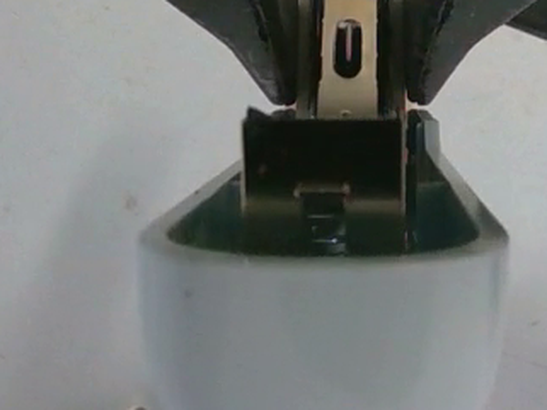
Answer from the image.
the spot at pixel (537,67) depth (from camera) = 312 mm
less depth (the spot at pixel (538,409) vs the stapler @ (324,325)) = The stapler @ (324,325)
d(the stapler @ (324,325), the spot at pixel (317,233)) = 18 mm
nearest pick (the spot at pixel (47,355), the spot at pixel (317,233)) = The spot at pixel (317,233)
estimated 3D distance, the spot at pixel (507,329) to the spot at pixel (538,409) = 47 mm
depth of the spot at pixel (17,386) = 312 mm
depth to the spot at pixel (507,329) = 337 mm
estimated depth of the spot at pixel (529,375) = 343 mm
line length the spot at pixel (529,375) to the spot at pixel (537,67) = 146 mm
